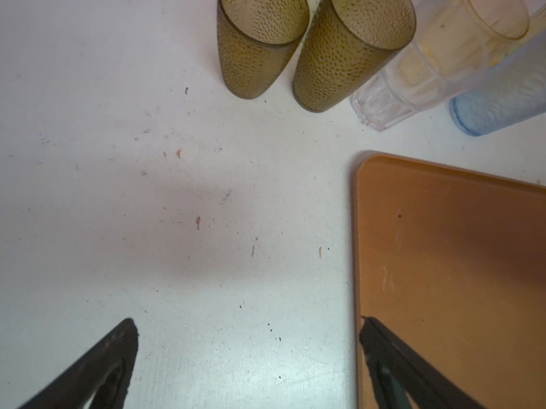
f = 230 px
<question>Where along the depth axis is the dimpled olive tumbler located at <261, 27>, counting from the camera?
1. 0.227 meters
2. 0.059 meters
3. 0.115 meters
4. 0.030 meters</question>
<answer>1.</answer>
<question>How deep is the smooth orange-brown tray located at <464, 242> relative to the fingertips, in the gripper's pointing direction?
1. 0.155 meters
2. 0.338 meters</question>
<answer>1.</answer>
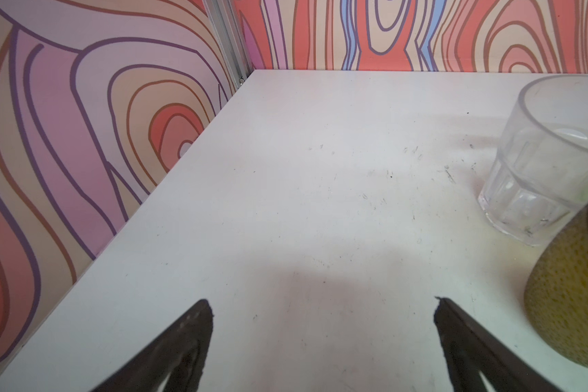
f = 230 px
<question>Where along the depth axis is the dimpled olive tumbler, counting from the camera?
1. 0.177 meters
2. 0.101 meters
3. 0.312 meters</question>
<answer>2.</answer>
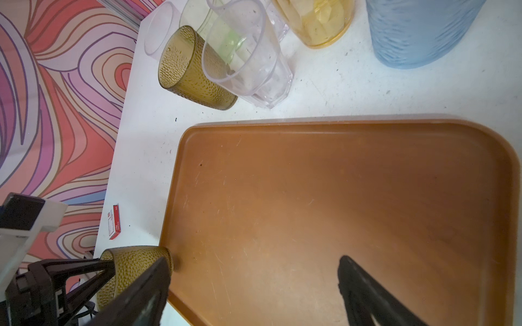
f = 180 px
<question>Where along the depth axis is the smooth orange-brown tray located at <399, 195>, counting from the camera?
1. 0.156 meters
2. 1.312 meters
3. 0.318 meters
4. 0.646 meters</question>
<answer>1.</answer>
